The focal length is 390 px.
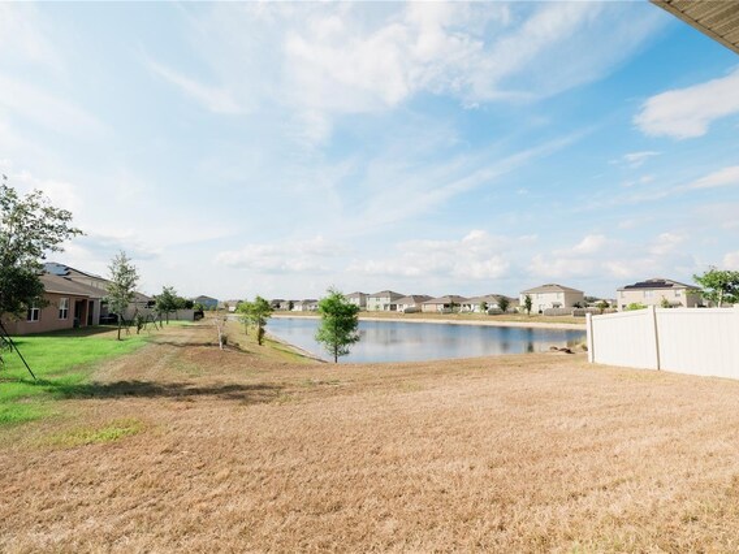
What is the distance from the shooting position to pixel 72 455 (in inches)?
251

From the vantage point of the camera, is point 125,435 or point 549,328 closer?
point 125,435

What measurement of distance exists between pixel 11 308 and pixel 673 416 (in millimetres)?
18273

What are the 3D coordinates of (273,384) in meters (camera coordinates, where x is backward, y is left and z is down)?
(-13.03, 3.19, 3.57)

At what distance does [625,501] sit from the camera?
4.60 metres

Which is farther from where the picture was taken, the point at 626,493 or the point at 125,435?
the point at 125,435

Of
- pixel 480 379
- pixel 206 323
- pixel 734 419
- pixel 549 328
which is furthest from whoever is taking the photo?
pixel 549 328

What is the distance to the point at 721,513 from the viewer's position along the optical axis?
167 inches

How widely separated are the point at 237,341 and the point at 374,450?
2822 cm

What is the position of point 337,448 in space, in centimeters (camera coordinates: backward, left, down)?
(-670, 55, 292)

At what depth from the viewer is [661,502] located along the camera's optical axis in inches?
178

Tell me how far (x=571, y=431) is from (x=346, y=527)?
512 cm

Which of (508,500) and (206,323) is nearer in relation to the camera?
(508,500)

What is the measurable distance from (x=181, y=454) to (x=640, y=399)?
412 inches

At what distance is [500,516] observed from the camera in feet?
14.3

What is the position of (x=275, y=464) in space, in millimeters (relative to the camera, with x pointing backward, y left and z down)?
(-5989, 1447, 2874)

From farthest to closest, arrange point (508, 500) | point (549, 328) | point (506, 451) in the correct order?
1. point (549, 328)
2. point (506, 451)
3. point (508, 500)

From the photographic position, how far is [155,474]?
222 inches

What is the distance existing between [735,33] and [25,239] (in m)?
17.2

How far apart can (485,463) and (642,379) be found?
32.4 feet

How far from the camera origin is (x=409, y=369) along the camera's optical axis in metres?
16.9

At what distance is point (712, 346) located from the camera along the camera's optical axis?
12.6 metres

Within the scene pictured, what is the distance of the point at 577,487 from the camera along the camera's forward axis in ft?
16.5
